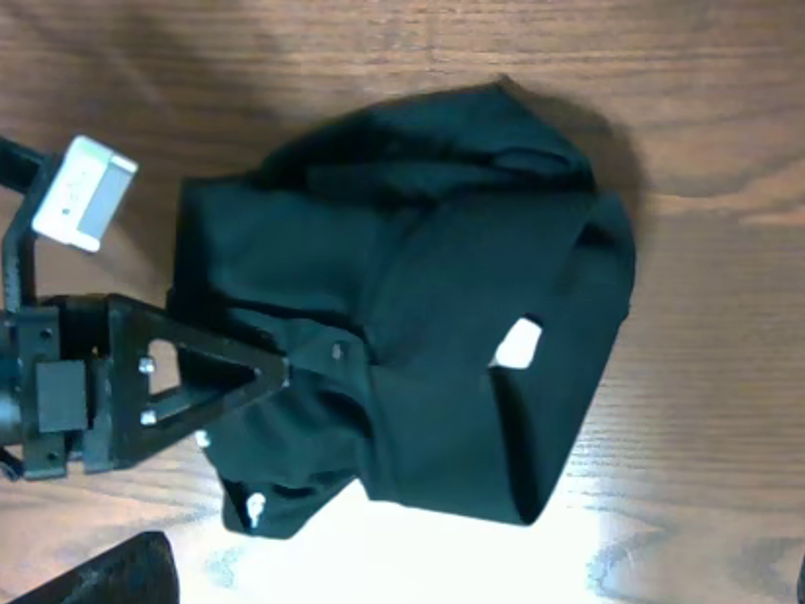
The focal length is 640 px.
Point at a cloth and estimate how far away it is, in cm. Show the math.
Location: (421, 231)
Edge pixels: (391, 104), (414, 504)
Size in pixels = sqrt((414 - 391)**2 + (504 - 104)**2) = 401 px
Physical size ~ 21.8 cm
Depth = focal length * physical size / size in pixels = 640 * 21.8 / 401 = 34.8 cm
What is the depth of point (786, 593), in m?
0.375
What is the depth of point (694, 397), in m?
0.360
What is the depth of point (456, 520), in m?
0.386
